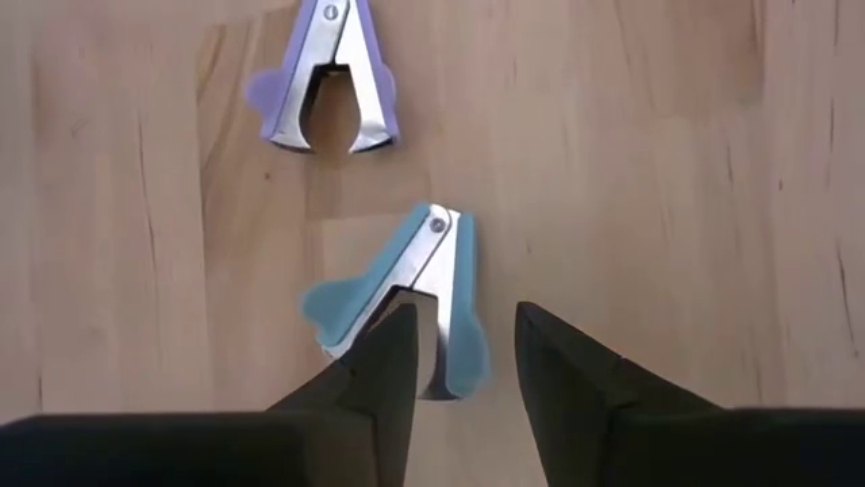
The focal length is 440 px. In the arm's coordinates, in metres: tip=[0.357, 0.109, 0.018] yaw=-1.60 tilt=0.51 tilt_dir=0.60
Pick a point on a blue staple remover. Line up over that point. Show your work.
Blue staple remover: at (407, 290)
Going straight down, the gripper lands at: (484, 314)
Error right in the picture ≈ -0.021 m
Error up in the picture ≈ 0.007 m
Picture right, in the arm's axes = (cos(yaw), sin(yaw)) = (cos(-1.60), sin(-1.60)) = (-0.029, -1.000)
Picture up, in the arm's axes = (-sin(yaw), cos(yaw)) = (1.000, -0.029)
Move = error right · picture right + error up · picture up = -0.021 · (-0.029, -1.000) + 0.007 · (1.000, -0.029) = (0.008, 0.021) m
Goal = tip + move = (0.357, 0.109) + (0.008, 0.021) = (0.365, 0.130) m
Length of the move = √(0.008² + 0.021²) = 0.022 m
Lined up before the move (within 0.02 m)? 0.022 ≥ 0.02, so no
